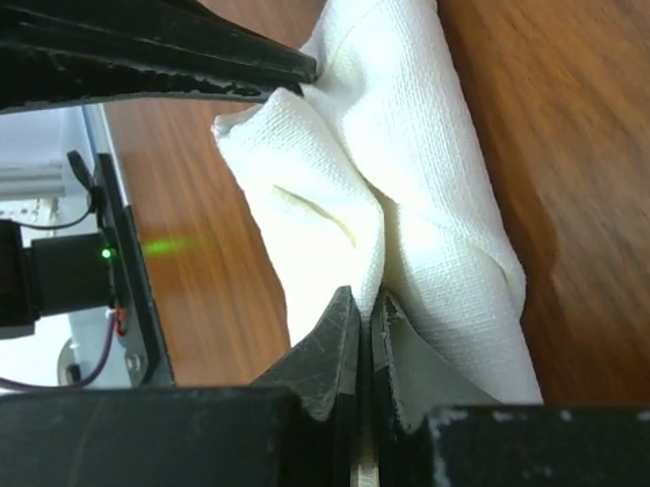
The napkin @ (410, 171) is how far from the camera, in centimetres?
~11.3 cm
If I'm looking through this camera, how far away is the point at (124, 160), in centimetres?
~45.1 cm
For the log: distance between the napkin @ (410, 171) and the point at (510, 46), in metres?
~0.034 m
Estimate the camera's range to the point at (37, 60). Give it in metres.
~0.101 m
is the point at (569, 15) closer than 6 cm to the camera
no
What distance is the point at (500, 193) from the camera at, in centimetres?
~11.6 cm
